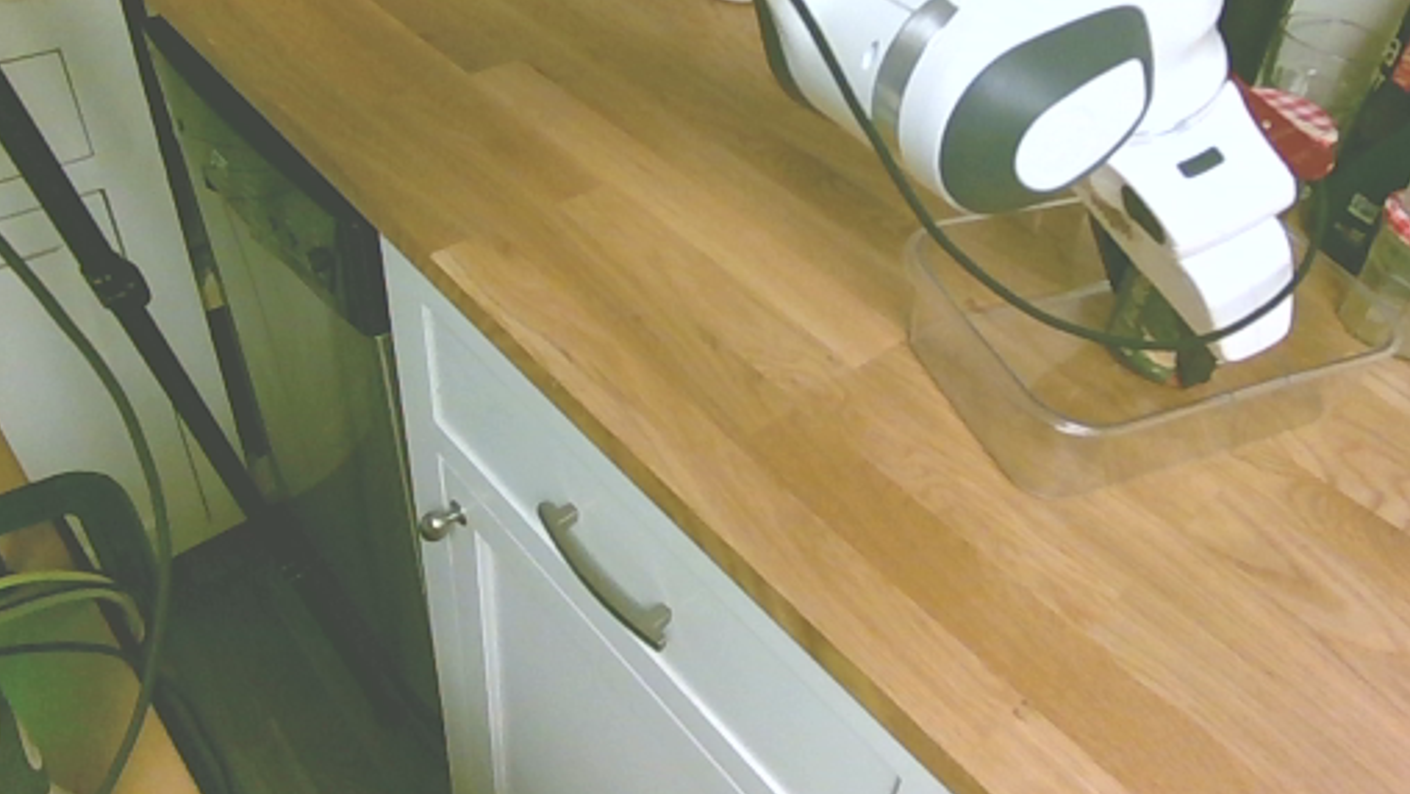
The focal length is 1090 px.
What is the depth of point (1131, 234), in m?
0.60
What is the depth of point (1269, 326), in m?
0.53
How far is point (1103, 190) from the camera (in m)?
0.54
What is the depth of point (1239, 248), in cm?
51.1
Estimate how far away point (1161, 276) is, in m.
0.59
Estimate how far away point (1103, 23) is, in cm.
44.2
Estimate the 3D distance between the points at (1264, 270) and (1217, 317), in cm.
3.1
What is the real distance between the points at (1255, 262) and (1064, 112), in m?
0.14
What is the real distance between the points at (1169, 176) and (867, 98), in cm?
15.2
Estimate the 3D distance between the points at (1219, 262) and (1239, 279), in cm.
1.2
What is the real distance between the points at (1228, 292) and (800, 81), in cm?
22.6
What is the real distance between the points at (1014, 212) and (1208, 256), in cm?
11.3
